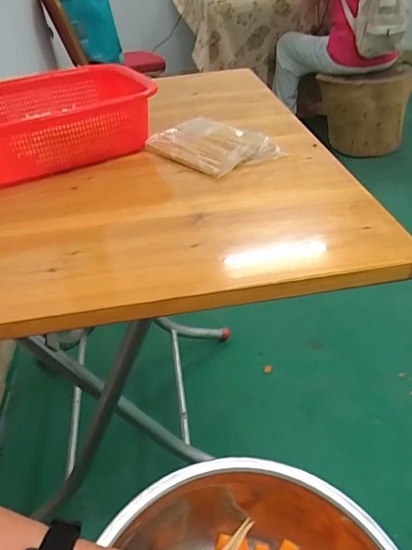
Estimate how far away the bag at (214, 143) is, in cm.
59.5
